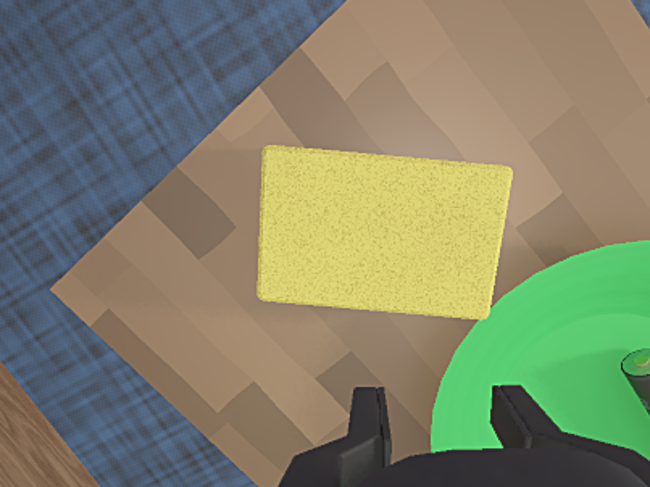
- nearer the camera? the sponge near (379, 231) or the plate near (610, 321)
= sponge
- distance camera point (620, 421)
Measure in centimeters.
= 21.9
- Could you check if point (515, 160) is closer to the camera than 42 centimeters?
= yes
